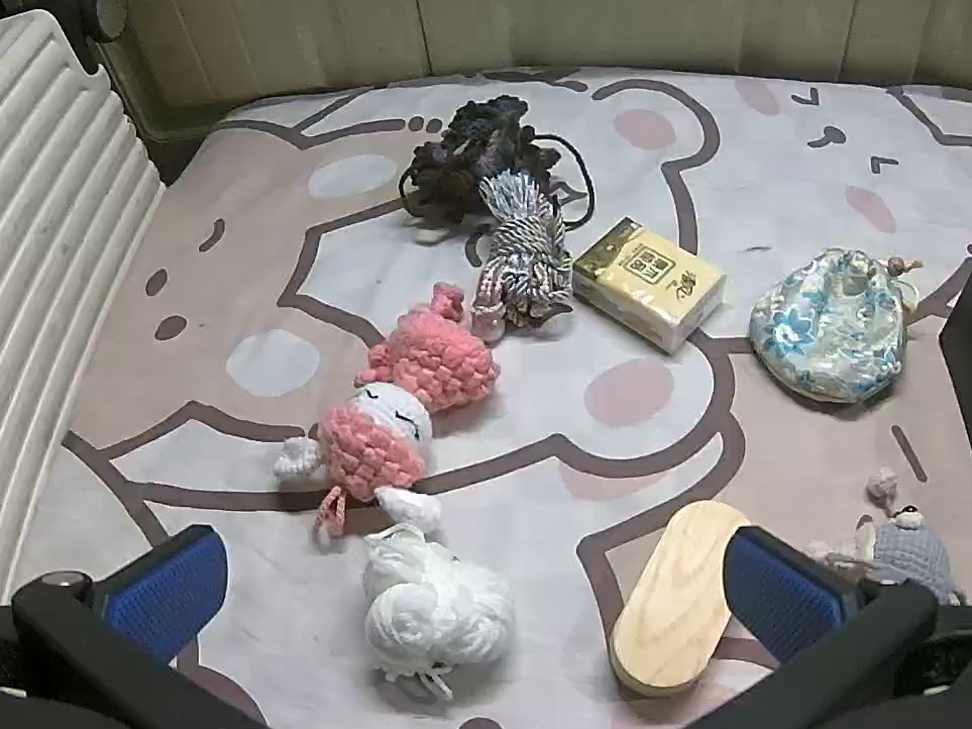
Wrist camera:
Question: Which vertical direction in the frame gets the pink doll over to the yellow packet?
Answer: up

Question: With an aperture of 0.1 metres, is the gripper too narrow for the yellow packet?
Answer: no

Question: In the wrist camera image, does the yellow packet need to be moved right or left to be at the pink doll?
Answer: left

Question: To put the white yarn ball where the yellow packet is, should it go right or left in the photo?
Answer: right

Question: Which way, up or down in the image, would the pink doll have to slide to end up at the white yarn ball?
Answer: down

